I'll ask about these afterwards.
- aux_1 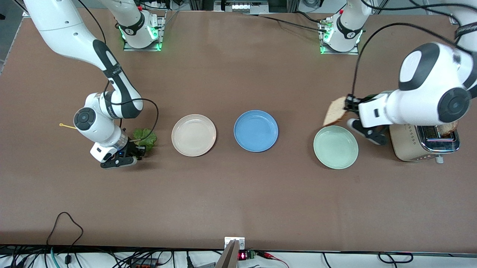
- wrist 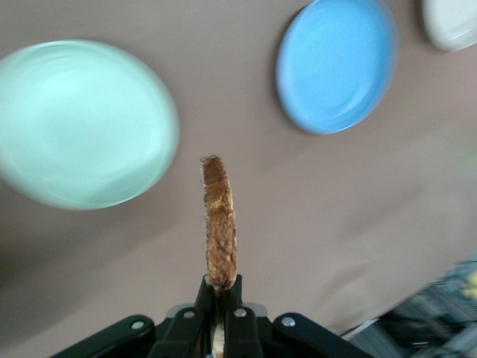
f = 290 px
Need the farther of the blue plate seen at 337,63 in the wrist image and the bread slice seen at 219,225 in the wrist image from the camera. blue plate
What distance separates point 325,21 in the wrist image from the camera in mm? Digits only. 417
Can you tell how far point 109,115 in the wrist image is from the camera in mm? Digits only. 361
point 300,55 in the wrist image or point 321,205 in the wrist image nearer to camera point 300,55 in the wrist image
